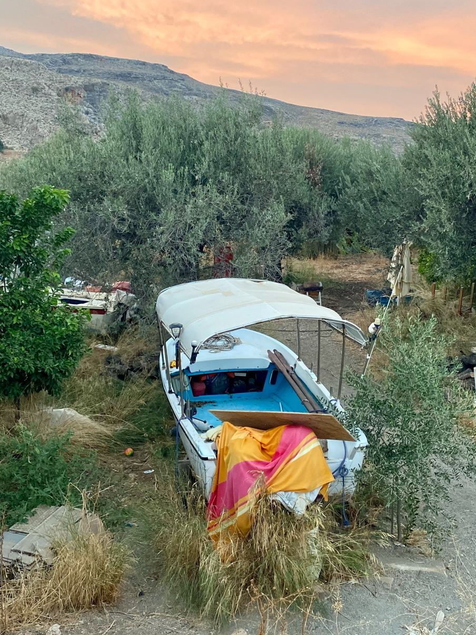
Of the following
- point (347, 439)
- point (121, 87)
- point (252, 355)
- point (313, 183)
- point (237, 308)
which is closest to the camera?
point (347, 439)

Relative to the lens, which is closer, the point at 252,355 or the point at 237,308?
the point at 237,308

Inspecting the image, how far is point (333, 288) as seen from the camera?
719 inches

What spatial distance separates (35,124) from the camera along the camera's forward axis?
4105 cm

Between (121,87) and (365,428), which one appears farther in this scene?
(121,87)

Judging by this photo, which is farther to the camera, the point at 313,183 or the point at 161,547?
the point at 313,183

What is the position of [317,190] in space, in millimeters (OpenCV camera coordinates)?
(2142, -3418, 17642)

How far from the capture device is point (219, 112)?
1411 cm

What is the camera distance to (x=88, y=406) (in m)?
9.85

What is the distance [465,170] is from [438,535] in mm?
6406

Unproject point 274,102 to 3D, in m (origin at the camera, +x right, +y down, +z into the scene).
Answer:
(2.69, -15.78, 47.87)

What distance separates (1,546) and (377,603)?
3083 mm

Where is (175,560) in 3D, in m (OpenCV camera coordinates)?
(-0.54, 2.09, 5.87)

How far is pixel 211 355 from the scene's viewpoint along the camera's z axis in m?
9.03

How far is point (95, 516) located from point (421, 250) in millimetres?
12733

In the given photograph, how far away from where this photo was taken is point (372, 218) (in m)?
15.8

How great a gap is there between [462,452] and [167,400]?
16.0ft

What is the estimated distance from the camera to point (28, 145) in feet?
125

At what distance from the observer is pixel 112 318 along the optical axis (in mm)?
14021

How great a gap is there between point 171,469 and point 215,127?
8.15 meters

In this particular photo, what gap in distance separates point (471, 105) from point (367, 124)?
48.1m

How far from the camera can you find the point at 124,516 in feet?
23.1

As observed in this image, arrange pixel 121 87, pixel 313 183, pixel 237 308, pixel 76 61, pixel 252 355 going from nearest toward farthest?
pixel 237 308 < pixel 252 355 < pixel 313 183 < pixel 121 87 < pixel 76 61
